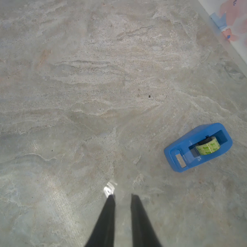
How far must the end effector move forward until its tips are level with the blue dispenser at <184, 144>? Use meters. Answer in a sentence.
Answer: Counting only the direction the gripper points, the blue dispenser at <184, 144> is ahead of the jaw tips by 0.167 meters.
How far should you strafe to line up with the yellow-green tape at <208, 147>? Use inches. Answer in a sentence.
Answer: To line the gripper up with the yellow-green tape at <208, 147>, it needs to move 5.9 inches to the right.
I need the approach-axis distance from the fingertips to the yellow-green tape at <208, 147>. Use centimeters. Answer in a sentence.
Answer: In the pointing direction, the distance still to close between the jaws and the yellow-green tape at <208, 147> is 14.6 centimeters.
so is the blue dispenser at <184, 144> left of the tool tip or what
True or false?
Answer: false
